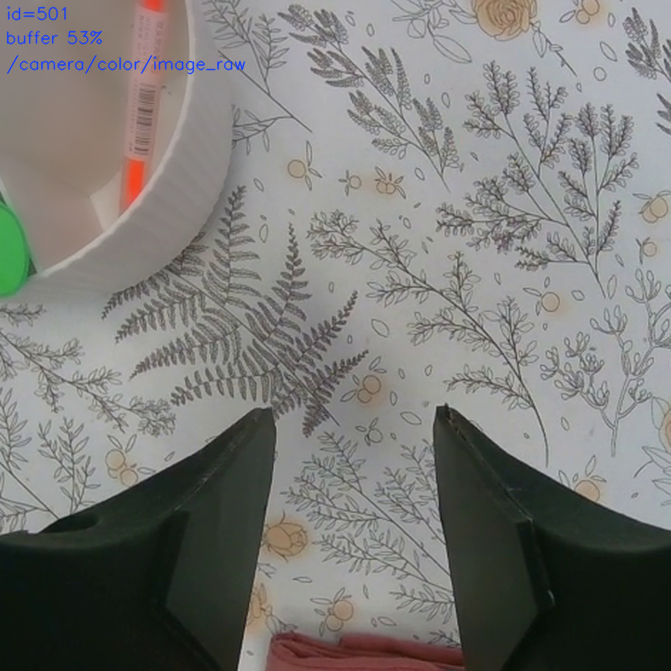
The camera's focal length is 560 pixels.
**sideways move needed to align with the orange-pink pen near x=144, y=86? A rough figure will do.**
Left: 7 cm.

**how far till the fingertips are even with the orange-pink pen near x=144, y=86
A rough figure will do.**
Approx. 9 cm.

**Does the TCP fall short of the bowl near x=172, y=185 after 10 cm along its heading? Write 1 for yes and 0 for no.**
0

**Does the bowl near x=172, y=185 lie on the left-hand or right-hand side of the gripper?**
Left.

